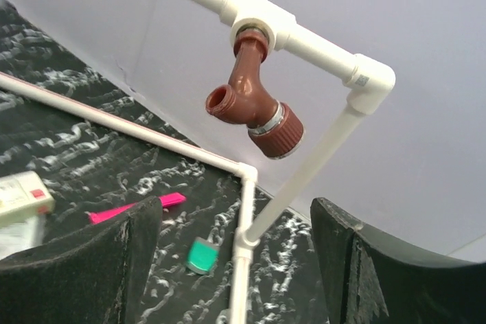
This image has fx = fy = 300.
Input: distance from camera to the reddish-brown faucet located at (241, 103)?
A: 31 centimeters B: 18 centimeters
Output: B
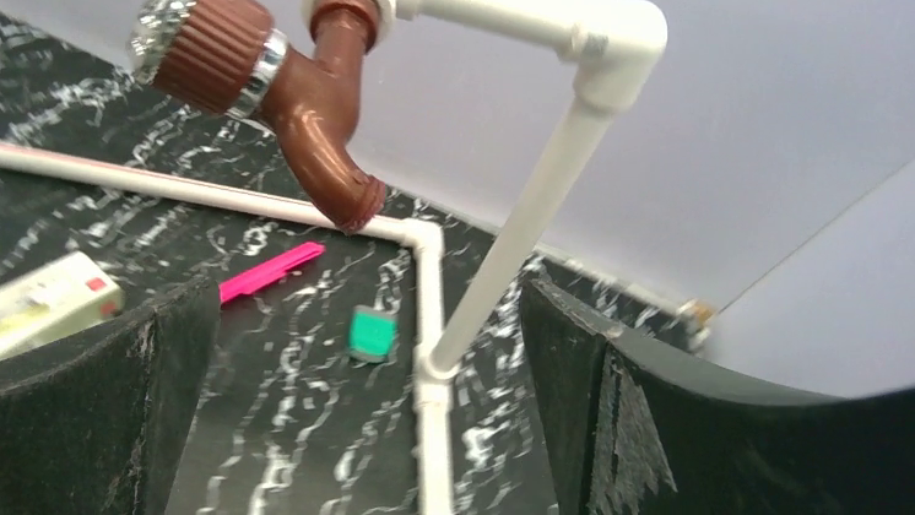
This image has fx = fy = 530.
Input: distance from camera to the reddish-brown bent faucet located at (216, 58)?
A: 66 centimeters B: 31 centimeters C: 14 centimeters
Output: C
